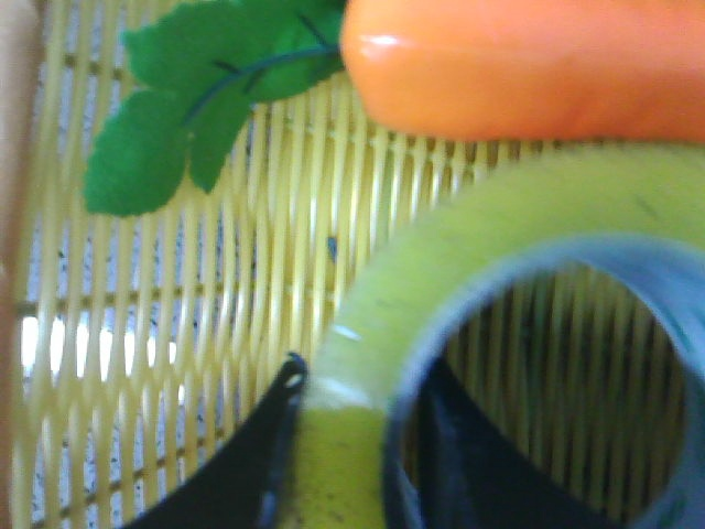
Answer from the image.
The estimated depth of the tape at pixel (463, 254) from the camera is 3.7 in.
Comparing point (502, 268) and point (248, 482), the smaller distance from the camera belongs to point (248, 482).
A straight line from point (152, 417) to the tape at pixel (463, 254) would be 3.6 in long.
